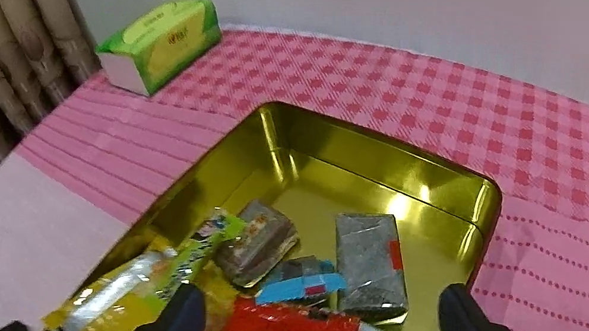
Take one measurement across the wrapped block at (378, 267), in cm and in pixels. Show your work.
Real size ≈ 3.5 cm
Edge pixels: (336, 269), (403, 267)
Size in pixels = √((403 - 336)² + (269 - 267)²) = 67 px
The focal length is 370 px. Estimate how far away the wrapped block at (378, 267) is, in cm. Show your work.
Distance = focal length · real size / size in pixels = 370 · 3.5 / 67 = 19.3 cm
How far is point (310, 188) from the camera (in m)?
0.258
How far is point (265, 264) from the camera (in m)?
0.212
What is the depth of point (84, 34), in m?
0.691
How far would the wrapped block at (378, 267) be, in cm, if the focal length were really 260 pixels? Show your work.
Distance = focal length · real size / size in pixels = 260 · 3.5 / 67 = 13.6 cm
